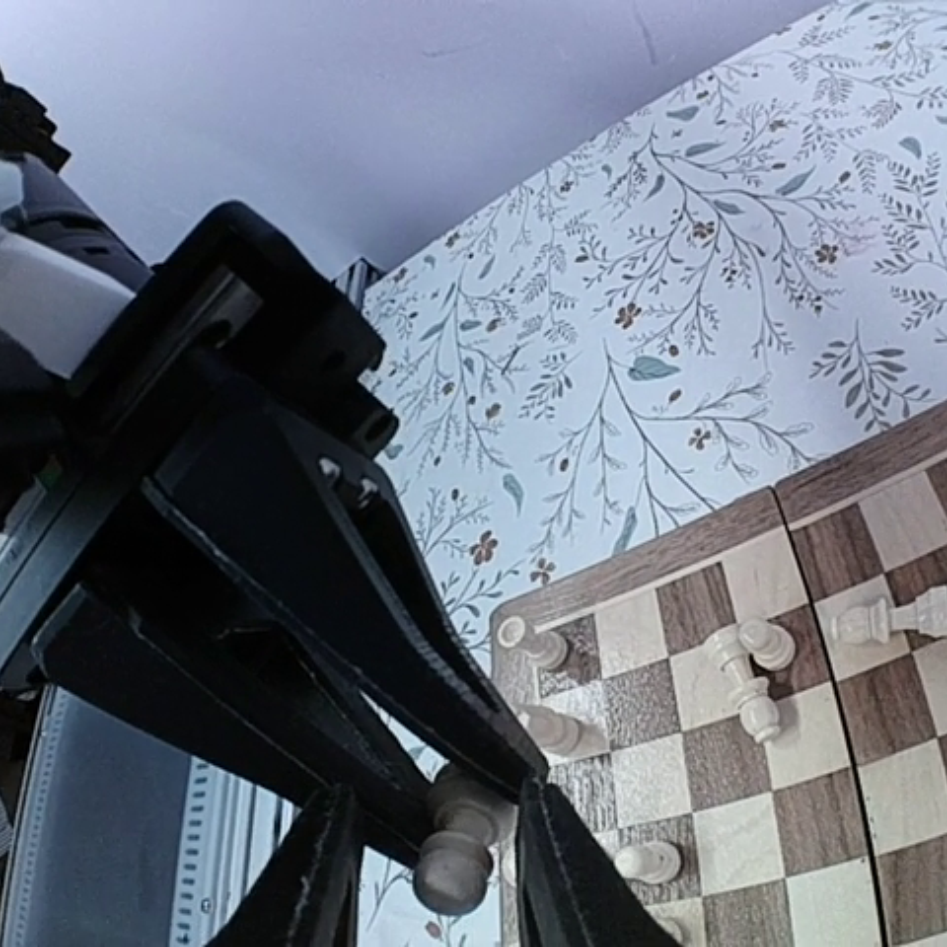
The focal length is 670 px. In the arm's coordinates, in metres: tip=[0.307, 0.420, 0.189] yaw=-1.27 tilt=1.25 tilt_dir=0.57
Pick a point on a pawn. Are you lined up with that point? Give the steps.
Pawn: pixel (652, 863)
Spot straight below the gripper: (432, 813)
Error right in the picture ~ -0.022 m (measured parallel to the ground, though from here the point appears right of the landing spot)
Error up in the picture ~ 0.003 m
Picture right, in the arm's axes = (cos(yaw), sin(yaw)) = (cos(-1.27), sin(-1.27)) = (0.296, -0.955)
Picture up, in the arm's axes = (-sin(yaw), cos(yaw)) = (0.955, 0.296)
Move = error right * picture right + error up * picture up = -0.022 * (0.296, -0.955) + 0.003 * (0.955, 0.296) = (-0.004, 0.022) m
Goal = tip + move = (0.307, 0.420) + (-0.004, 0.022) = (0.303, 0.442) m
Length of the move = sqrt((-0.004)**2 + 0.022**2) = 0.022 m
Lined up (within 0.02 m)? 0.022 >= 0.02, so no
